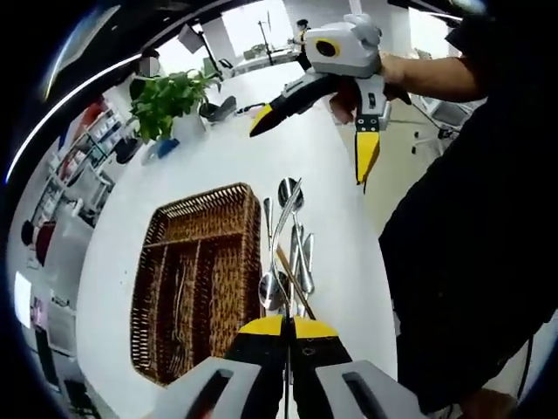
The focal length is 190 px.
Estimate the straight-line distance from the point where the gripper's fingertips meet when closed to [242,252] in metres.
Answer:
0.13

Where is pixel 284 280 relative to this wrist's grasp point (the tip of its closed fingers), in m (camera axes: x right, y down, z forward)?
(-0.005, 0.024, 0.123)

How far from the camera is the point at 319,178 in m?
0.34

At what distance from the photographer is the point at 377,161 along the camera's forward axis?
1.27m

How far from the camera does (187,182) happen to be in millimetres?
444

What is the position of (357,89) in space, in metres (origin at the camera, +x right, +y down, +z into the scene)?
(0.075, -0.151, 0.152)

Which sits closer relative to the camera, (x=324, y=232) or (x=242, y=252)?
(x=242, y=252)

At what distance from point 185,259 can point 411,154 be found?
167.9 cm

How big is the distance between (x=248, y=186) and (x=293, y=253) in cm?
13.1

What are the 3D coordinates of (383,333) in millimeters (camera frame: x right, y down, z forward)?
(123, 140, 191)

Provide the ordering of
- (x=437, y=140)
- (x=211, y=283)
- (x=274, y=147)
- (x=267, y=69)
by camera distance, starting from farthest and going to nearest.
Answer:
(x=437, y=140), (x=267, y=69), (x=274, y=147), (x=211, y=283)

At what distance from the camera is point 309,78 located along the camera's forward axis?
0.18 metres

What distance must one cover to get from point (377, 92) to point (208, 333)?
37.9 cm

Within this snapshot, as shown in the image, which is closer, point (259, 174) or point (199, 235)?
point (199, 235)

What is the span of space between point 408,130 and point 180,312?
6.930ft

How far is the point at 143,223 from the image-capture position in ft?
1.35

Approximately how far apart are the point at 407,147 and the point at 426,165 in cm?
25.4

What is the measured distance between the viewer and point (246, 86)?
33.92 inches

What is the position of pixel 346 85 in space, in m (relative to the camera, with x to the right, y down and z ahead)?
(0.074, -0.184, 0.182)

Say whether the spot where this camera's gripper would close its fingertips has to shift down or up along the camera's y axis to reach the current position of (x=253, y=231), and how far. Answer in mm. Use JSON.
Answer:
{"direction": "up", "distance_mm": 42}

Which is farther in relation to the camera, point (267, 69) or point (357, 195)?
point (267, 69)

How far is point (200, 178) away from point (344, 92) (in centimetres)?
39.5

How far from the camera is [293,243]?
28.2 centimetres

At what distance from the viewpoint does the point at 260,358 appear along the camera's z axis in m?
0.06

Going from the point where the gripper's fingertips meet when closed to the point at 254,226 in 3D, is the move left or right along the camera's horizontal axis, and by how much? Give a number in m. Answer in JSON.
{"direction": "left", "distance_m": 0.054}

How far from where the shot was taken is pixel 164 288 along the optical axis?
252mm

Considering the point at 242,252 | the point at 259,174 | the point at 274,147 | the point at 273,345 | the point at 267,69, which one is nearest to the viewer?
the point at 273,345
